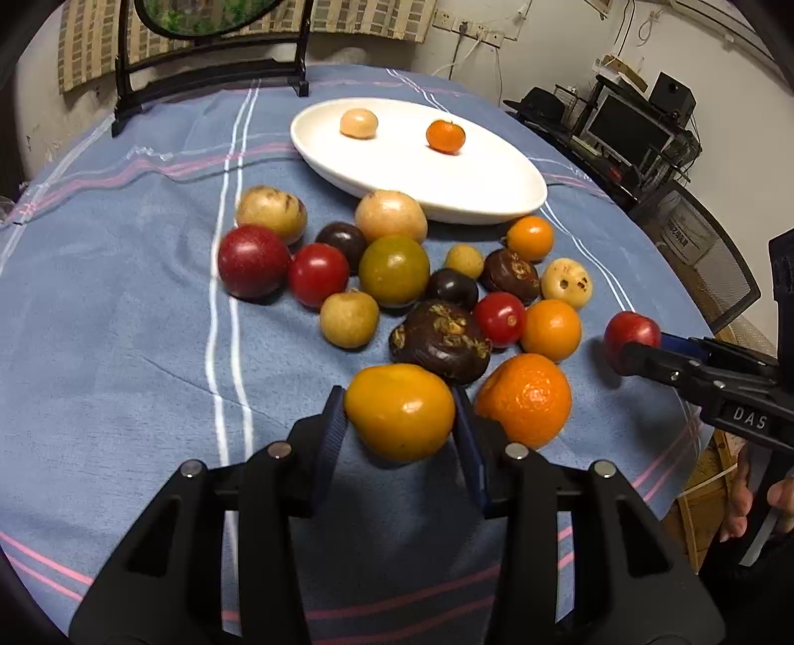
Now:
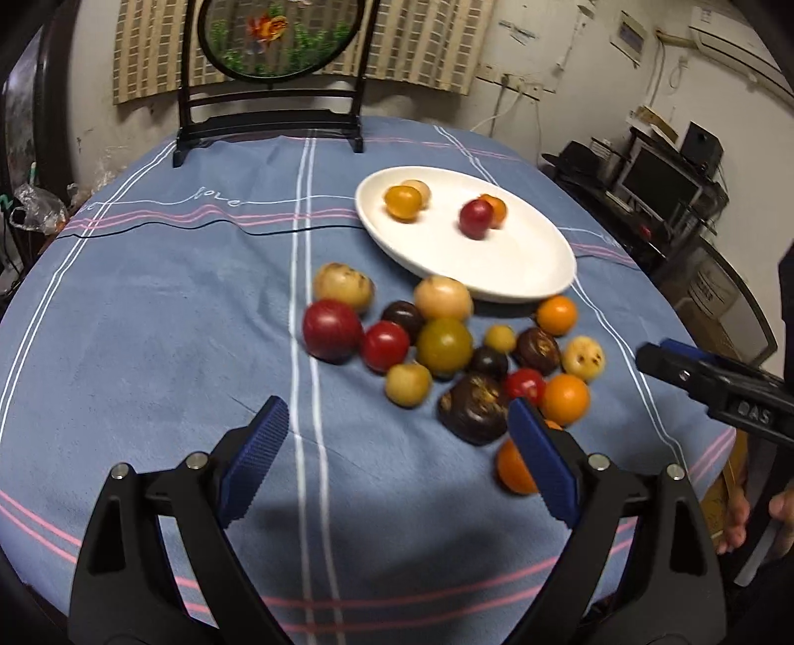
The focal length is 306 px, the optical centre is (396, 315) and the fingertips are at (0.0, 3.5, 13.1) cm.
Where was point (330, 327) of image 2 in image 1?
[247, 256]
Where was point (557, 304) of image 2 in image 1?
[529, 225]
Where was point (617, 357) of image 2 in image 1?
[603, 287]
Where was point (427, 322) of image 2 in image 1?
[371, 243]
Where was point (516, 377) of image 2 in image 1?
[489, 304]
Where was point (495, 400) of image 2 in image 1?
[464, 332]
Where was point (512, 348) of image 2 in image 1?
[480, 271]
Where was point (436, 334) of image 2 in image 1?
[382, 253]
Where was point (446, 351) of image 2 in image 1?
[395, 273]
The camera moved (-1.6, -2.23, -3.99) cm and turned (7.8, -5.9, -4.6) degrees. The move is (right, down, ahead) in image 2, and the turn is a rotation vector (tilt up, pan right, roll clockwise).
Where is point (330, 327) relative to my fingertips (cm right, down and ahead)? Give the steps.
Same point in image 1: (247, 256)
Lens distortion: too large to triangulate
Depth: about 18.1 cm
Right of the camera = (x - centre x) * depth / focal length = (330 - 396) * 18.1 / 306 = -3.9 cm
Down from the camera = (y - centre y) * depth / focal length = (327 - 315) * 18.1 / 306 = 0.7 cm
Offset = (right, down, depth) - fingertips = (-3.9, 0.7, 18.1) - (0.0, 3.5, 13.1) = (-3.9, -2.8, 5.0) cm
If I closed now, would that point be between the fingertips? no
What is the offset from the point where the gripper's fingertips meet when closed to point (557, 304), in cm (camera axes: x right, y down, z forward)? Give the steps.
Same point in image 1: (529, 225)
Lens distortion: too large to triangulate
Depth: about 24.6 cm
Right of the camera: about 14.4 cm
Down from the camera: about -0.9 cm
Offset = (right, down, depth) - fingertips = (14.4, -0.9, 24.6) - (0.0, 3.5, 13.1) = (14.4, -4.4, 11.5) cm
If I closed now, would that point be between the fingertips? no
